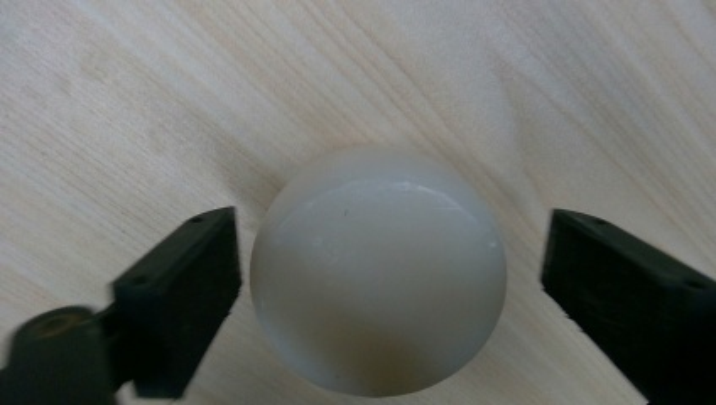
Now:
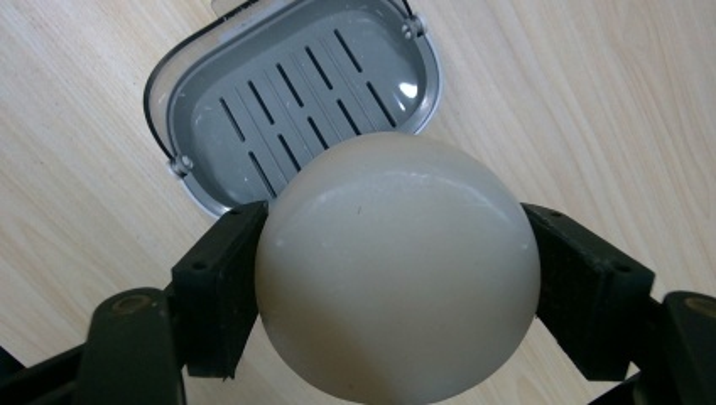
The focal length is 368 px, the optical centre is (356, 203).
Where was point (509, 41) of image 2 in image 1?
out of view
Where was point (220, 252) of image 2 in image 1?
on the gripper
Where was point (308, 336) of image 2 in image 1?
moved
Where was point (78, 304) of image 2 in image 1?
out of view
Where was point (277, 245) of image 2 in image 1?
moved
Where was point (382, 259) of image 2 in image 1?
moved
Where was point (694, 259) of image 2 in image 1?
out of view
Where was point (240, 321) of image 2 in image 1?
on the gripper
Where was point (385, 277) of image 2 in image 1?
moved
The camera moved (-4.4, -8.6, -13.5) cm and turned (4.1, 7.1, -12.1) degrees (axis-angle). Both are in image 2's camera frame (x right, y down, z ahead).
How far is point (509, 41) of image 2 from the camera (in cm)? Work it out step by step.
Match in image 1: out of view, so can't triangulate
Estimated depth ≈ 21.5 cm
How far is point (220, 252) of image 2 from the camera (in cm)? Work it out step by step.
Match in image 1: it moves with the camera, so can't triangulate
Estimated depth ≈ 7.3 cm
